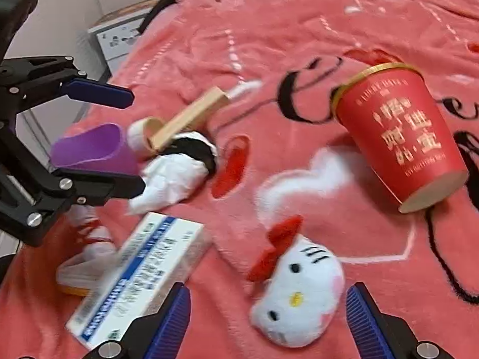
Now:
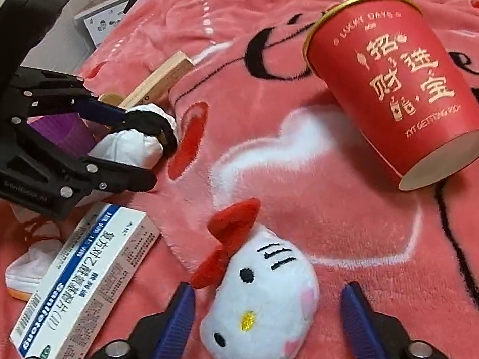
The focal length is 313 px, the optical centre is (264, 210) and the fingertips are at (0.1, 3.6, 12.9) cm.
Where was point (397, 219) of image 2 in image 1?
[397, 233]
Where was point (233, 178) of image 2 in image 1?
[275, 200]
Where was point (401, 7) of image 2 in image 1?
[408, 75]
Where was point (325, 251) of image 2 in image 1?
[347, 253]
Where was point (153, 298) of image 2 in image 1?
[206, 293]
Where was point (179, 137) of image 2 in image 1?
[221, 163]
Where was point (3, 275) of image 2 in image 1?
[53, 273]
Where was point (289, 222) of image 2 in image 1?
[320, 233]
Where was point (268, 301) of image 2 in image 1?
[310, 285]
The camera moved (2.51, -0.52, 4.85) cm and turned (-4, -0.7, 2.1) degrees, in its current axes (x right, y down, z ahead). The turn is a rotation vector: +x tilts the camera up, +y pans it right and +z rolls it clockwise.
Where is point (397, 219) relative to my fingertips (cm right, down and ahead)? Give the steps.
Same point in image 1: (397, 233)
Lens distortion: too large to triangulate
Depth by eye ≈ 12.2 cm
Right of the camera ≈ 5.5 cm
Down from the camera ≈ 0.4 cm
From the fingertips = (right, down, depth) - fingertips = (5.5, 0.4, 12.2) - (0.1, 3.6, 12.9) = (5.4, -3.2, -0.7) cm
If I closed now, would that point be between the fingertips? no
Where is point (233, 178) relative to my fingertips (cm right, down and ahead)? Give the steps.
Same point in image 1: (275, 200)
Lens distortion: small
Corrected for the turn = (275, 200) rotated by (4, 0.7, -2.1) degrees = (278, 178)
Parallax in x = 278 - 233 = 45 px
Pixels from centre = 278 - 264 = 14 px
Depth = (focal length × move right - pixels from centre × move ahead) / parallax = (313 × 2.51 - 14 × 4.85) / 45 = (785.63 - 67.9) / 45 = 717.73 / 45 = 15.9 cm
Right of the camera = (x - centre x) × depth / focal length = (233 - 264) × 15.9 / 313 = -1.6 cm
Down from the camera = (y - centre y) × depth / focal length = (178 - 210) × 15.9 / 313 = -1.6 cm
From the fingertips = (right, down, depth) - fingertips = (-1.6, -1.6, 15.9) - (0.1, 3.6, 12.9) = (-1.7, -5.2, 3.0) cm
If I closed now, would that point be between the fingertips? no
